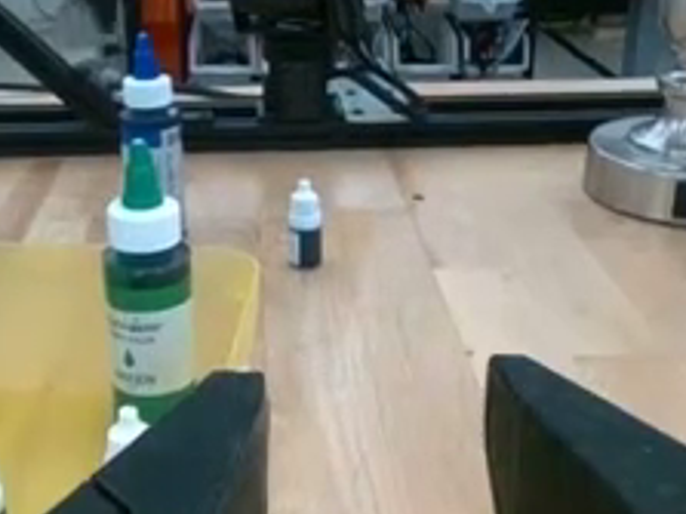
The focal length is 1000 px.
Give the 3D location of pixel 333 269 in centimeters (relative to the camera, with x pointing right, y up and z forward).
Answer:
(-0.6, -0.6, 54.9)

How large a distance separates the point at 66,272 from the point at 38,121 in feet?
1.210

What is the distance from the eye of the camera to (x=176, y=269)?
368 millimetres

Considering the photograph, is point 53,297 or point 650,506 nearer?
point 650,506

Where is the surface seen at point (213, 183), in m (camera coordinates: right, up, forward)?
(-0.090, 0.051, 0.676)

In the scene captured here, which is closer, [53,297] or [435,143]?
[53,297]

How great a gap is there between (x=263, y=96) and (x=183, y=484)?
0.682 meters

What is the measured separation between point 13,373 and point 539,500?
374 mm

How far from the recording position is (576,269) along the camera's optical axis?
1.810 feet

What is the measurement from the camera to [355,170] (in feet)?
2.288

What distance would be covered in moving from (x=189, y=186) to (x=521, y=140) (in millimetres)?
254

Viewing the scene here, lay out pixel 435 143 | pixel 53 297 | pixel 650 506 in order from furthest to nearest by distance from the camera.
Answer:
pixel 435 143 > pixel 53 297 > pixel 650 506

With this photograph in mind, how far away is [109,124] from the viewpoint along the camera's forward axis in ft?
2.383

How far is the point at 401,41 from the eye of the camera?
7.688 ft

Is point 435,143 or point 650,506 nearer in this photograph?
point 650,506

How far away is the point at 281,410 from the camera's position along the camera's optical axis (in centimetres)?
42.0

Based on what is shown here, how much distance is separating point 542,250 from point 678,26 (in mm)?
164

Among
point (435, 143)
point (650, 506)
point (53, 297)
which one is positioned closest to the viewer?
point (650, 506)

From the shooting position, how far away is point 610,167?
63.0 cm

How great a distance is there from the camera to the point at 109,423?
40.7 centimetres

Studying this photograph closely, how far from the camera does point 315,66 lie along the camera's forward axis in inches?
28.10

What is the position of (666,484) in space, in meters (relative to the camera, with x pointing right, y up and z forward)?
(0.024, -0.017, 0.076)

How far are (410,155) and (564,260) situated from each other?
193mm
